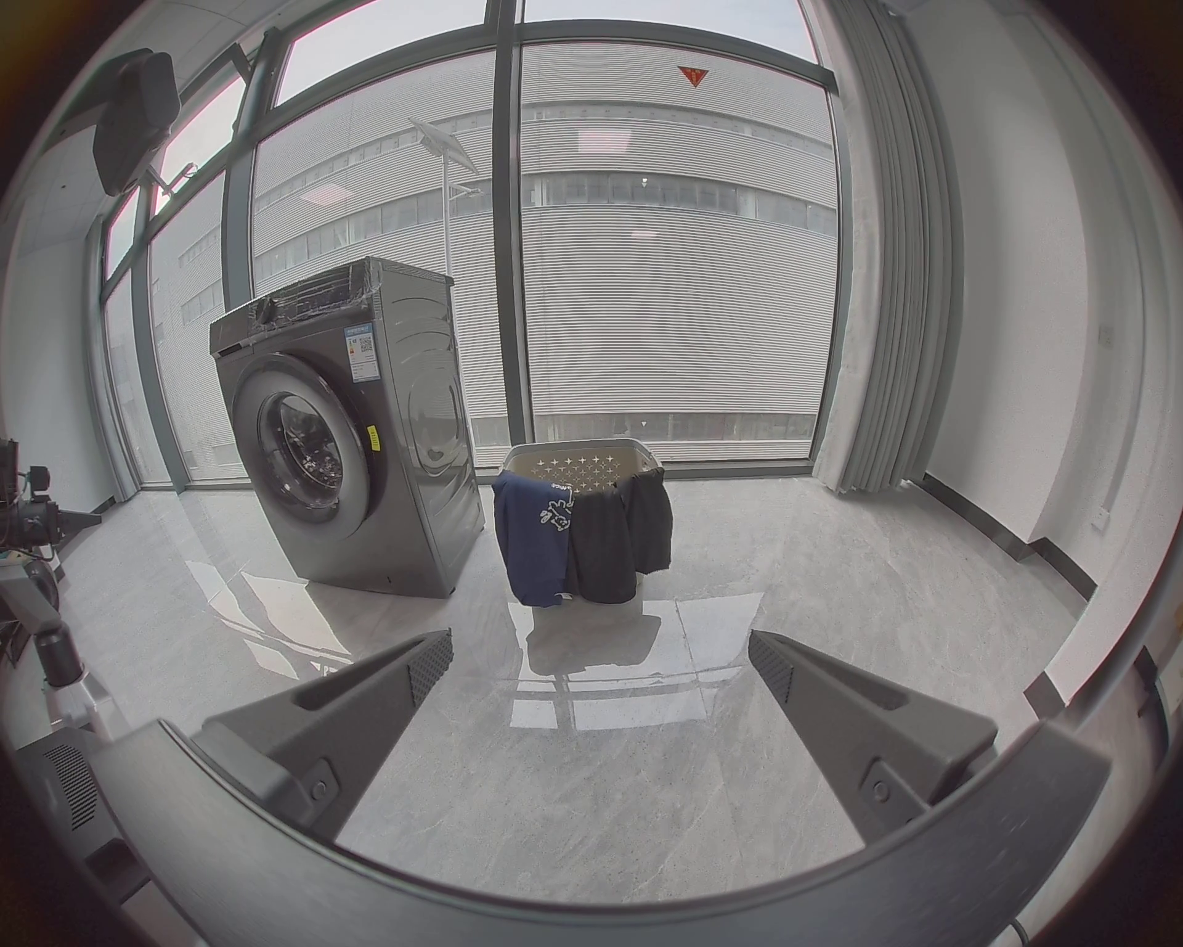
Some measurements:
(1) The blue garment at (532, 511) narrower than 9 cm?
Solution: No
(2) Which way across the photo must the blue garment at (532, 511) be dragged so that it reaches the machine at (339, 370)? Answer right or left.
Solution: Left
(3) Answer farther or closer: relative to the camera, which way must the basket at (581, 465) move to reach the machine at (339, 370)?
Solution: Closer
